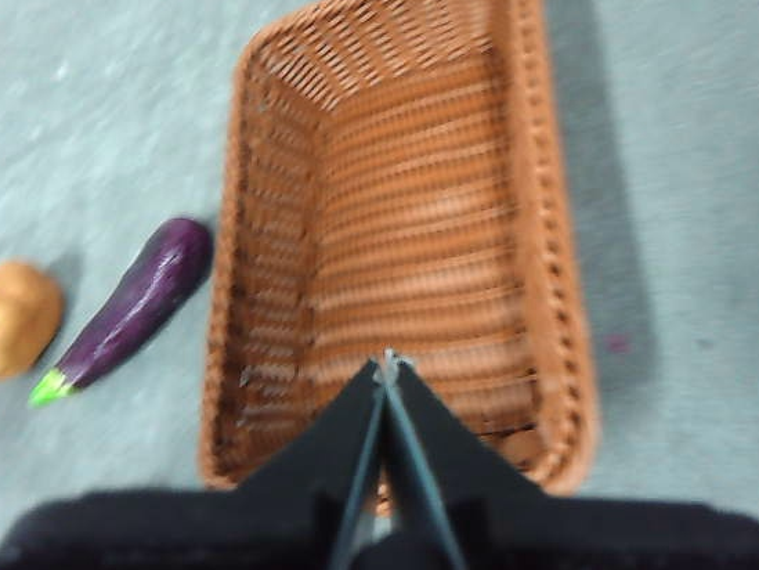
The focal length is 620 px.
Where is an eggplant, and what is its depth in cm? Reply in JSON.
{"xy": [132, 303], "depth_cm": 42.0}
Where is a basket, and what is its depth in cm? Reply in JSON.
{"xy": [396, 199], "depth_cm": 36.0}
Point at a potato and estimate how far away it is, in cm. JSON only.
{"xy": [10, 321], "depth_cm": 45.3}
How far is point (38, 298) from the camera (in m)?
0.47
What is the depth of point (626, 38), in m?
0.35
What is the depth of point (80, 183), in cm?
54.3
